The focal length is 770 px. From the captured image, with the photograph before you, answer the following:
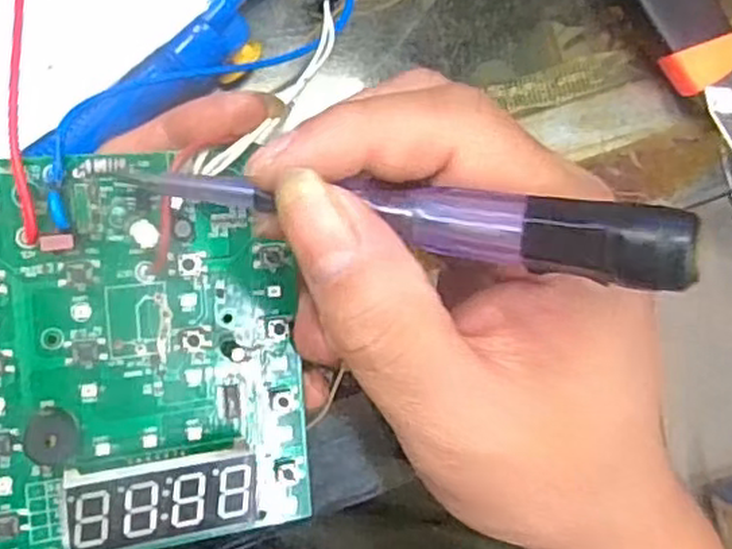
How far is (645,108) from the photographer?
316 mm

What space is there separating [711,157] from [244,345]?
21.2cm

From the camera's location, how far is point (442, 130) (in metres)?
0.158

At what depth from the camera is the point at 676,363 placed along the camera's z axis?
4.130 feet

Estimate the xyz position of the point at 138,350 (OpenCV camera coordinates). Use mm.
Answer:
(-64, 21, 215)

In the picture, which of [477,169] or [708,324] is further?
[708,324]

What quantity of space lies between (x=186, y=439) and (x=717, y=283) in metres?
1.191

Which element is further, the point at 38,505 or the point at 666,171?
the point at 666,171

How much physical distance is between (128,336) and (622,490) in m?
0.134

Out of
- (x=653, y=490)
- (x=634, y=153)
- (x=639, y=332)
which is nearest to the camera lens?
(x=639, y=332)

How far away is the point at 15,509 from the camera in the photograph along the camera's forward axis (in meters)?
0.208

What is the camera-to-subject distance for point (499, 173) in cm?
16.0

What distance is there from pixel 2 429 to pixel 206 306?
0.063m

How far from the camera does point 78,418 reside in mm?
212

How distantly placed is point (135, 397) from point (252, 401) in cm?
3.4

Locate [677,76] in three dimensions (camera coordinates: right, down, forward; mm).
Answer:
(122, -78, 301)

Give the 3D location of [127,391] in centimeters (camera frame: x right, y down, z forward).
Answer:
(-6.7, 3.2, 21.6)

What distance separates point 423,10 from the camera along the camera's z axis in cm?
29.0

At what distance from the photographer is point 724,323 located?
1275 millimetres

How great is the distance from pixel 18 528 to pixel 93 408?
0.037 metres

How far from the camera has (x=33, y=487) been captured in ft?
0.688

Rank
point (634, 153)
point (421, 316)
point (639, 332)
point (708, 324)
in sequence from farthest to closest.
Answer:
point (708, 324)
point (634, 153)
point (639, 332)
point (421, 316)

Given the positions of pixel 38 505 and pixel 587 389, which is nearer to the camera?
pixel 587 389
